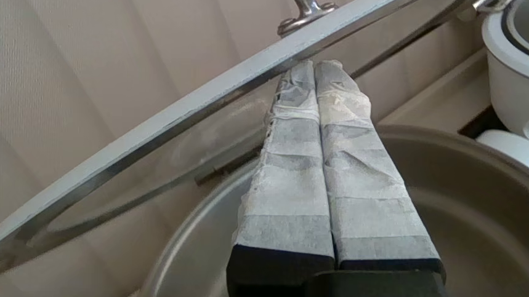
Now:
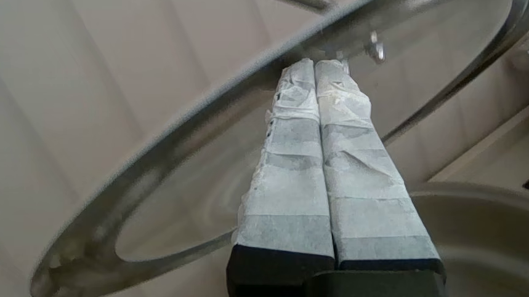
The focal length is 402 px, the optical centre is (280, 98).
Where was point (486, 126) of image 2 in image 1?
[429, 76]
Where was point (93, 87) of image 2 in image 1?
[15, 25]
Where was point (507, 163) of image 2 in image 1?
[446, 111]
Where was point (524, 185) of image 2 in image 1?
[461, 130]
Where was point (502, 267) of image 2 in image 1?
[428, 202]
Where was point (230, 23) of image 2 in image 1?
out of view
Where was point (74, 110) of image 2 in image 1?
out of view
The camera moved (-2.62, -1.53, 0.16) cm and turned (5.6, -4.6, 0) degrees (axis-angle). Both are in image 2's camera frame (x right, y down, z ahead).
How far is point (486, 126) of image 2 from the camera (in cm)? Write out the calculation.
In image 1: (429, 76)
Lens distortion: small
Corrected for the turn = (429, 76) rotated by (-5.6, 4.6, 0) degrees = (467, 115)
Disparity in x = 467 - 486 = -19 px
Pixels from centre = 467 - 280 = 187 px
Depth = (focal length * move right - pixels from centre * move ahead) / disparity = (402 * (-2.62) - 187 * 0.16) / (-19) = (-1053.24 - 29.92) / (-19) = -1083.16 / (-19) = 57.0 cm
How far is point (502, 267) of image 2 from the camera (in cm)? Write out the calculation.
In image 1: (428, 202)
Lens distortion: small
Corrected for the turn = (428, 202) rotated by (-5.6, 4.6, 0) degrees = (471, 250)
Disparity in x = 471 - 502 = -31 px
Pixels from centre = 471 - 280 = 191 px
Depth = (focal length * move right - pixels from centre * move ahead) / disparity = (402 * (-2.62) - 191 * 0.16) / (-31) = (-1053.24 - 30.56) / (-31) = -1083.8 / (-31) = 35.0 cm
